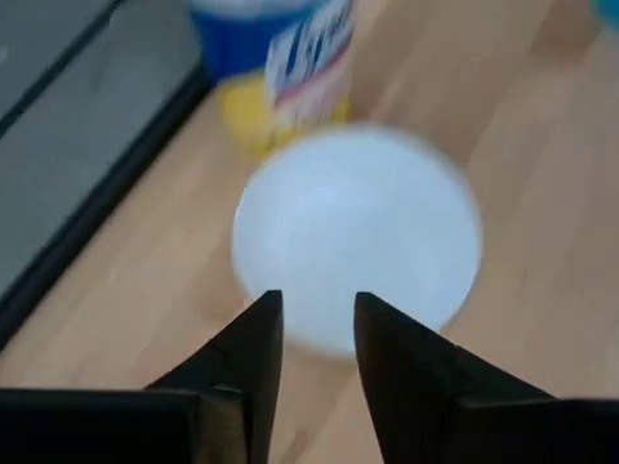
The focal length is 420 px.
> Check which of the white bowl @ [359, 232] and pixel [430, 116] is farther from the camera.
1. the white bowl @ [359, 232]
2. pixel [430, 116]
2.
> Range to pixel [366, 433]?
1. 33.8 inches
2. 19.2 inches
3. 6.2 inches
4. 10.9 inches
4.
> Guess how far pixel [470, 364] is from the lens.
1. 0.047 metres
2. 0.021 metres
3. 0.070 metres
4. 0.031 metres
3.
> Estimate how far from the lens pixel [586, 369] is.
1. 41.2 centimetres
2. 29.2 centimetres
2.
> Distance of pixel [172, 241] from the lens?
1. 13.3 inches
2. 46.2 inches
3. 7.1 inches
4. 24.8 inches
1.
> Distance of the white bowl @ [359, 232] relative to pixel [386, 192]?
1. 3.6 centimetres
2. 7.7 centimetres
1.
